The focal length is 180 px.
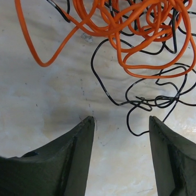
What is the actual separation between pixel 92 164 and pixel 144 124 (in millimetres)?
64

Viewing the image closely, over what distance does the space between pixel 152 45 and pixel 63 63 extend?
0.07 m

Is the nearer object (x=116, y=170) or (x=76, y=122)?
(x=76, y=122)

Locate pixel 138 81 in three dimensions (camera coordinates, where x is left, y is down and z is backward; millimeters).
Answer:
(-35, -14, -148)

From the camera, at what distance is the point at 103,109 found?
0.503 feet

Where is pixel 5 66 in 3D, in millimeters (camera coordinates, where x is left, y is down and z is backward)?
(63, -22, -130)

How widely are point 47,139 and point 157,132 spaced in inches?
3.67

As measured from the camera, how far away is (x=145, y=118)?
0.537 feet

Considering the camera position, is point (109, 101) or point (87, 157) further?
point (109, 101)

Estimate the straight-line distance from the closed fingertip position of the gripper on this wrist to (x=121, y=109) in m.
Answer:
0.01

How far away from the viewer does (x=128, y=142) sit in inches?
6.70

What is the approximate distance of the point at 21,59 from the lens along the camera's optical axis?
13.0 cm

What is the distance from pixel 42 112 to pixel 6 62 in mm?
44

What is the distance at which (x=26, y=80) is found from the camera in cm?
13.5

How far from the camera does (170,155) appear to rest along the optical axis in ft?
0.25

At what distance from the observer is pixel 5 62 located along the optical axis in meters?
0.13

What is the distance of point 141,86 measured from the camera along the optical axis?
15.0 centimetres

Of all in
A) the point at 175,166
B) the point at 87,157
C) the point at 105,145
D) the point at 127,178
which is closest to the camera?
the point at 175,166

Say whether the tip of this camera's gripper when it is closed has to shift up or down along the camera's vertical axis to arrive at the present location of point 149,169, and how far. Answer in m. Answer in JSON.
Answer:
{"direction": "down", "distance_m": 0.059}

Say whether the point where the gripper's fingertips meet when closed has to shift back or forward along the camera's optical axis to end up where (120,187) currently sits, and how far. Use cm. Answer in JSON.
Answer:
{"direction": "forward", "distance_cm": 4.3}

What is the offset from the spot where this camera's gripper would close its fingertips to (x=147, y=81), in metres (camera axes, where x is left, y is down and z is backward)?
(-0.023, -0.034, -0.001)

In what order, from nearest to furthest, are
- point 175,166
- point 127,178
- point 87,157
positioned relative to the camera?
point 175,166 < point 87,157 < point 127,178

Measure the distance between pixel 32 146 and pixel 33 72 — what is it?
64mm

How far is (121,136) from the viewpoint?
0.546ft

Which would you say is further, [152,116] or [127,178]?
[127,178]

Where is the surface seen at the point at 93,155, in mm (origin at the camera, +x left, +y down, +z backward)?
(4, 55, -170)
